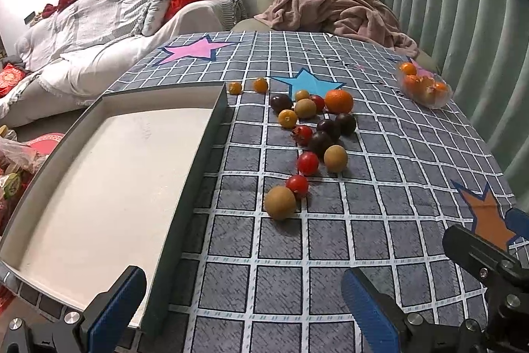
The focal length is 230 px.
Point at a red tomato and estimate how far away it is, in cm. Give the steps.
Position in the image: (308, 161)
Edge pixels: (308, 151), (308, 175)
Span in the image = 175 − 151 = 24 px
Actual span ≈ 2.3 cm
Depth = focal length × actual span / span in the image = 230 × 2.3 / 24 = 22.0 cm
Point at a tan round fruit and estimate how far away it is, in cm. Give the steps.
Position in the image: (278, 202)
Edge pixels: (272, 187), (287, 217)
Span in the image = √((287 − 272)² + (217 − 187)²) = 34 px
Actual span ≈ 2.7 cm
Depth = focal length × actual span / span in the image = 230 × 2.7 / 34 = 18.3 cm
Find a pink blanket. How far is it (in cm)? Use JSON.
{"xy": [338, 10], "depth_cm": 70.4}
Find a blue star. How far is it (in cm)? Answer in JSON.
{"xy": [304, 80], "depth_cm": 34.4}
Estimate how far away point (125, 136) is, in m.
0.276
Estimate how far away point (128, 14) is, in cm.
113.6
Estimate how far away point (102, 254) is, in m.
0.177
